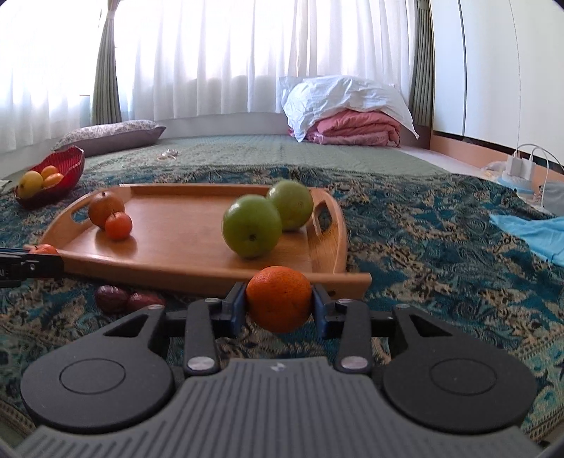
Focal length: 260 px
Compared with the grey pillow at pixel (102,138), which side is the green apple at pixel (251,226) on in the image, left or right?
Right.
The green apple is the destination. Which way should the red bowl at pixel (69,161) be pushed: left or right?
Right.
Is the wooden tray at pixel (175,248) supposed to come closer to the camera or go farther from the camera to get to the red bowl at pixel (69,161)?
Farther.
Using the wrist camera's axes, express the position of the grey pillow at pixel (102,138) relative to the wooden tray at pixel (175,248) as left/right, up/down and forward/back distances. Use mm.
Left by 857 mm, then up by 495 mm, then forward by 878 mm.
